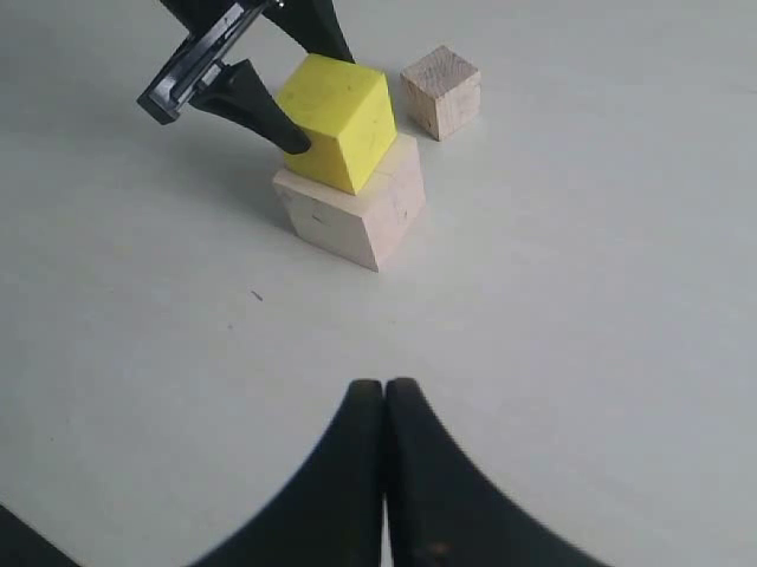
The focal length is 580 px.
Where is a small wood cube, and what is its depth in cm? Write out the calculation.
Location: (442, 83)
Opposite edges: (411, 113), (476, 69)
Apparent span = sqrt((476 - 411)^2 + (113 - 69)^2) = 78 px
Real span ≈ 7.1 cm
Distance = focal length * real span / apparent span = 580 * 7.1 / 78 = 52.8 cm
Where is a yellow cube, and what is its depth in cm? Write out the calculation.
Location: (337, 99)
Opposite edges: (312, 178), (355, 64)
Apparent span = sqrt((355 - 312)^2 + (178 - 64)^2) = 122 px
Real span ≈ 8.3 cm
Distance = focal length * real span / apparent span = 580 * 8.3 / 122 = 39.5 cm
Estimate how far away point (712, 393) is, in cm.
37.5
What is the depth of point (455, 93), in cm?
49.4
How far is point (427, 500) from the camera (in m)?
0.074
